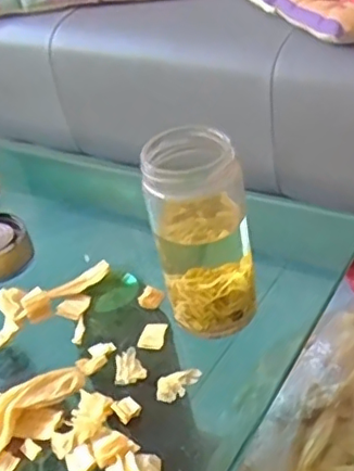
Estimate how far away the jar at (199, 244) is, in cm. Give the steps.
Edges: (181, 127), (223, 336)
True span ≈ 15.8 cm
Span in pixels = √((223 - 181)² + (336 - 127)²) = 213 px
Focal length ≈ 640 px
Distance = focal length · true span / span in pixels = 640 · 15.8 / 213 = 47.5 cm
